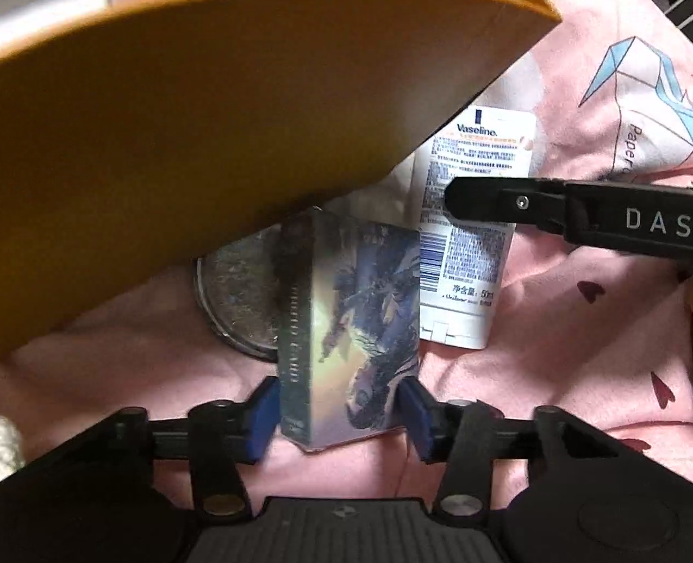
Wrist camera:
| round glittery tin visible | yes |
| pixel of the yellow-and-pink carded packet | not in view |
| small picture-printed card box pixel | 353,330 |
